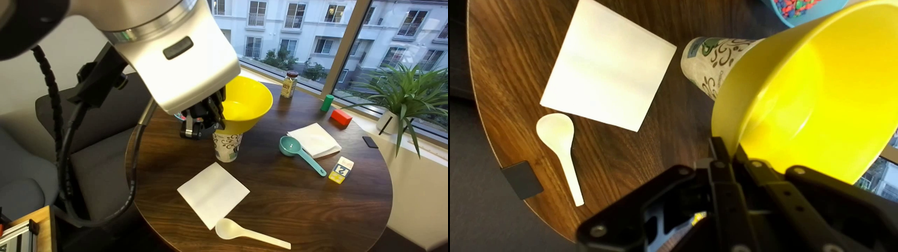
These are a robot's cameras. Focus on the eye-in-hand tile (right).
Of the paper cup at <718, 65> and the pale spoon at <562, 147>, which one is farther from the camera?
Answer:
the pale spoon
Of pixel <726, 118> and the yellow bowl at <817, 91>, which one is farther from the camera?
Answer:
the yellow bowl at <817, 91>
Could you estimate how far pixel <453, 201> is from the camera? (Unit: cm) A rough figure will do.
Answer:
89 centimetres
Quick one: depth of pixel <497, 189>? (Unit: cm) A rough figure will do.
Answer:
94 centimetres
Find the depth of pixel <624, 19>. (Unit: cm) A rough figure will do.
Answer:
28 centimetres
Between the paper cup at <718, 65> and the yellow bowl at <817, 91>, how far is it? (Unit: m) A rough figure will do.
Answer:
0.10 metres
